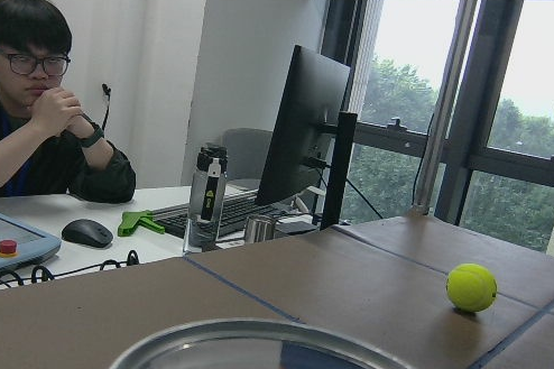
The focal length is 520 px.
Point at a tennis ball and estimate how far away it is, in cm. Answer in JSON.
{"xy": [471, 285], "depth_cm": 72.1}
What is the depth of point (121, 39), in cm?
255.4
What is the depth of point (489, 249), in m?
1.11
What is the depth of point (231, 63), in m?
2.54
